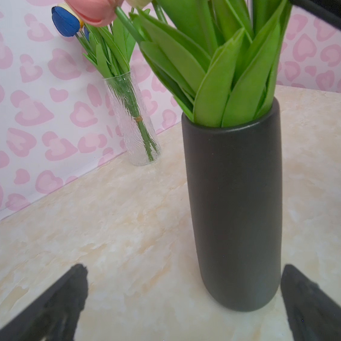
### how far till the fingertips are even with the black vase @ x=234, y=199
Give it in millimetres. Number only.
55

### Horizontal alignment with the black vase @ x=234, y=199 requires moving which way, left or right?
right

